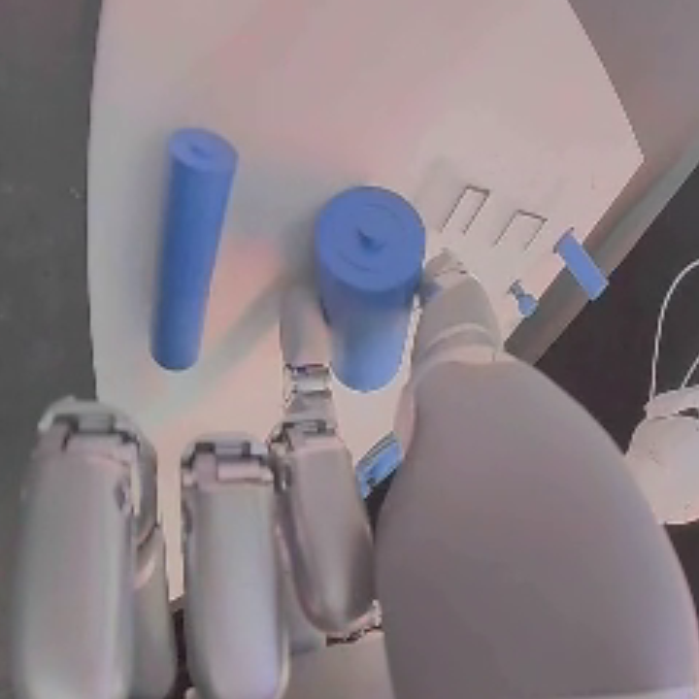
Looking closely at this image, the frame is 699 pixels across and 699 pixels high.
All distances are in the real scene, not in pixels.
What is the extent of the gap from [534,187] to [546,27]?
8.6 cm

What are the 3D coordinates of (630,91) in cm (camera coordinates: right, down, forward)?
(16.6, -13.2, 18.6)

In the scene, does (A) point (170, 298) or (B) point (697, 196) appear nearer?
(A) point (170, 298)

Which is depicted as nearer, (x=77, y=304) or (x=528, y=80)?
(x=77, y=304)

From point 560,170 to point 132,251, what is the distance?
216mm

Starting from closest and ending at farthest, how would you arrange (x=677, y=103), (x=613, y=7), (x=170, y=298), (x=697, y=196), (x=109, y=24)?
(x=109, y=24), (x=170, y=298), (x=613, y=7), (x=677, y=103), (x=697, y=196)

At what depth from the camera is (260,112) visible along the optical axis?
86mm

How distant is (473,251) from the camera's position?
0.193m

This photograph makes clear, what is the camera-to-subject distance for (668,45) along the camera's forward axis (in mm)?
172

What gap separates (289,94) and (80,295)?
65 millimetres

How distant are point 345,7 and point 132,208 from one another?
0.194 feet

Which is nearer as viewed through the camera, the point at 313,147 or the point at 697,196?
the point at 313,147

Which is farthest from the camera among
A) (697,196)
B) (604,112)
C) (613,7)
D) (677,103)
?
(697,196)

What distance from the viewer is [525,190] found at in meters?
0.191

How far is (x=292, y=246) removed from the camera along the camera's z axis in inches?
4.87

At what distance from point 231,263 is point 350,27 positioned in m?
0.060

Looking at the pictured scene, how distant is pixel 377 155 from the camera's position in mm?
119

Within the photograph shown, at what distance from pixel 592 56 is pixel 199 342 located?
0.186 meters

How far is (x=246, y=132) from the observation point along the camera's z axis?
87mm

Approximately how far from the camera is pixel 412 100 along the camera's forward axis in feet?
0.361

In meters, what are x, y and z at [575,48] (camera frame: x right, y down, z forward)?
(0.090, -0.104, 0.132)

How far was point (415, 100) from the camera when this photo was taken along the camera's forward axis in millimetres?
111

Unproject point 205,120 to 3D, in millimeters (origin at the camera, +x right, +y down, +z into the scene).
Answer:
(-32, -40, 80)
